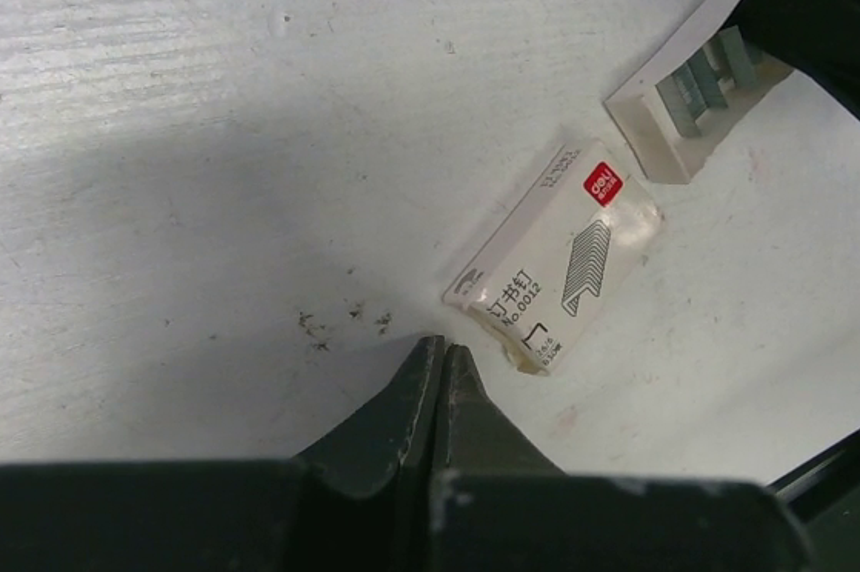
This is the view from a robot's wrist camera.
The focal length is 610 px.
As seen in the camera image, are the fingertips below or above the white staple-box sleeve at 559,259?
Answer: below
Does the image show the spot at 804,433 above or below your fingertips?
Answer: below
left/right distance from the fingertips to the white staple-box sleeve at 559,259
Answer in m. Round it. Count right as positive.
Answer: 0.03
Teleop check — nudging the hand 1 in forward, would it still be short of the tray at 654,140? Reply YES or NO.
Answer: YES
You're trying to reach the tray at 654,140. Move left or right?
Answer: right
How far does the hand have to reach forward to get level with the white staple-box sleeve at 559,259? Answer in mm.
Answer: 15
